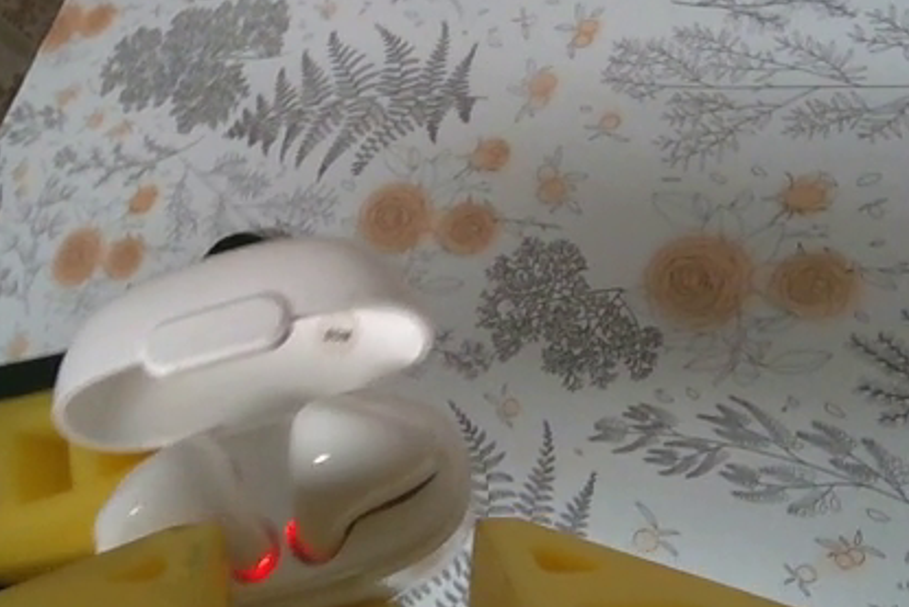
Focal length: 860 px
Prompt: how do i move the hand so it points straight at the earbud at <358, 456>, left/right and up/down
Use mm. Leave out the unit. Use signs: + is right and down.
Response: (+1, -10)

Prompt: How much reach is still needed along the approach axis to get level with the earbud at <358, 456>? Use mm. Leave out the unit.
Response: 6

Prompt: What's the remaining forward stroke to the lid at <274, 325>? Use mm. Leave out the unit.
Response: 9

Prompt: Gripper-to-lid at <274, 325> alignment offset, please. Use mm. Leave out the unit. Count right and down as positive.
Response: (-8, -25)

